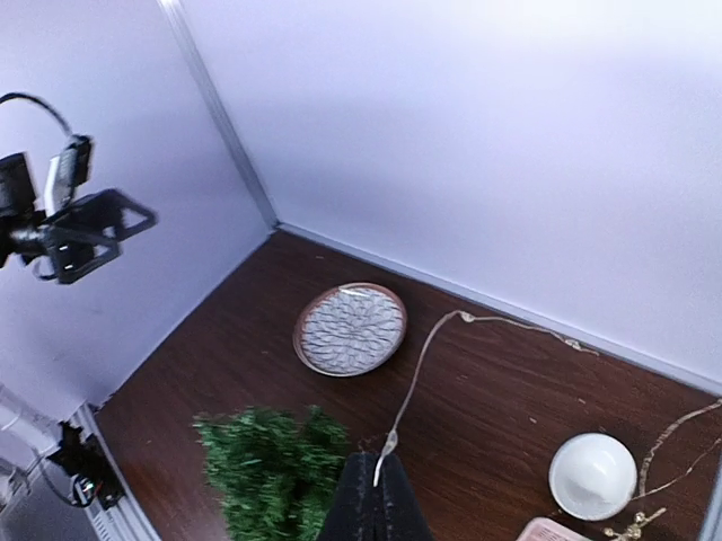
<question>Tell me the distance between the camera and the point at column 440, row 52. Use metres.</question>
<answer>0.432m</answer>
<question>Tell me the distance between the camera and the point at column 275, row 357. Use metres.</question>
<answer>0.722m</answer>
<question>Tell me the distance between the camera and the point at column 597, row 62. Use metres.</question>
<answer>0.318m</answer>
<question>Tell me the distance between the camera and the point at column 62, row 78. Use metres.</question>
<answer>0.520m</answer>
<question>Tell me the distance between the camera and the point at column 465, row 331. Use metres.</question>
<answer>0.660m</answer>
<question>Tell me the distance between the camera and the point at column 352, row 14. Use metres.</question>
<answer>0.462m</answer>
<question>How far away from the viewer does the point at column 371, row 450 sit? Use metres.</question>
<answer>0.548m</answer>
